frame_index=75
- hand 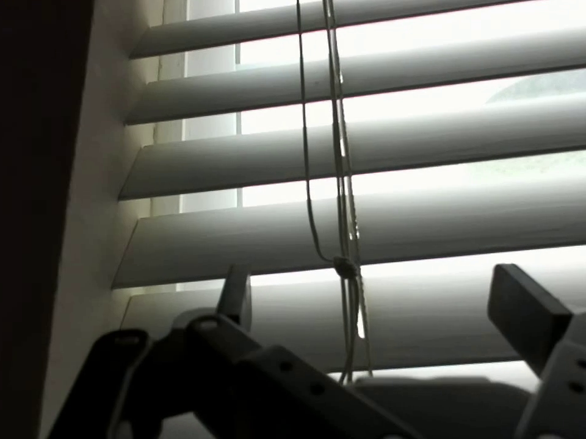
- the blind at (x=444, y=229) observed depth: 0.204 m
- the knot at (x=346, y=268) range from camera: 0.199 m
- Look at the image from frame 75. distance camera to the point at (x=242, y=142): 0.238 m
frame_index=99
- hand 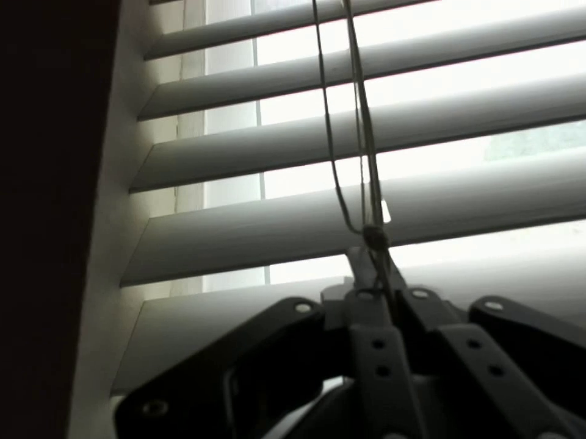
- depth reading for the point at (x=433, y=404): 0.086 m
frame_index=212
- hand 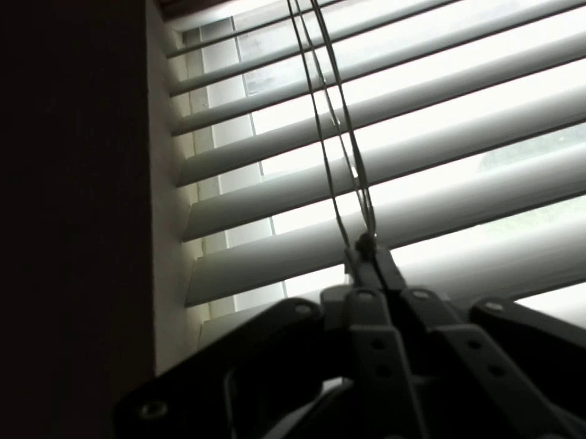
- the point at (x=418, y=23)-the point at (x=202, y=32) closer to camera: the point at (x=418, y=23)
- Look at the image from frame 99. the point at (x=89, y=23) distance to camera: 0.211 m
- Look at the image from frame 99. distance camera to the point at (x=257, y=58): 0.265 m
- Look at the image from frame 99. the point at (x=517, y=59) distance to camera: 0.223 m
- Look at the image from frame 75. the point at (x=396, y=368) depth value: 0.183 m
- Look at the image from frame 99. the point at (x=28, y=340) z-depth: 0.151 m
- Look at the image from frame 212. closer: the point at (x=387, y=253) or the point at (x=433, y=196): the point at (x=387, y=253)
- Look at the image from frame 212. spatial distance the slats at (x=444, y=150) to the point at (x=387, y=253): 0.135 m
